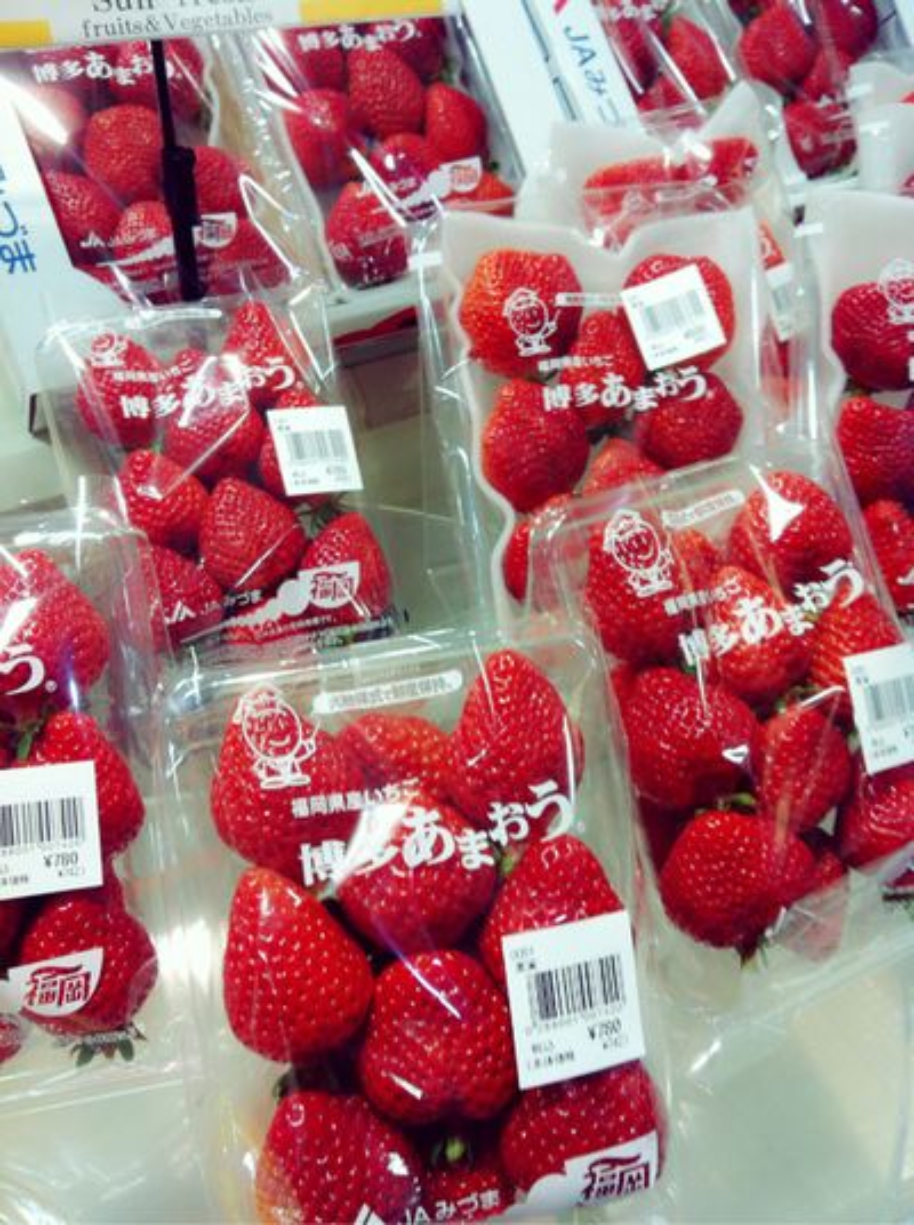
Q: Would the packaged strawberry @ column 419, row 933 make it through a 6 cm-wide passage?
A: no
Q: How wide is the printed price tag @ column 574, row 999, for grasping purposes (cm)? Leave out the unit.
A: 3.4
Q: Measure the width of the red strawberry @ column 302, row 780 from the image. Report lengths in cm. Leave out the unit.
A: 3.9
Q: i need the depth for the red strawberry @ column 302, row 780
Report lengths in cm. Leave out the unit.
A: 50.5
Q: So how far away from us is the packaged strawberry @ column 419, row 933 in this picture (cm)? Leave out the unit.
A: 49.6
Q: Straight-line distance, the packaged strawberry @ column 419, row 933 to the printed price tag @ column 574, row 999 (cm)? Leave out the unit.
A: 4.3
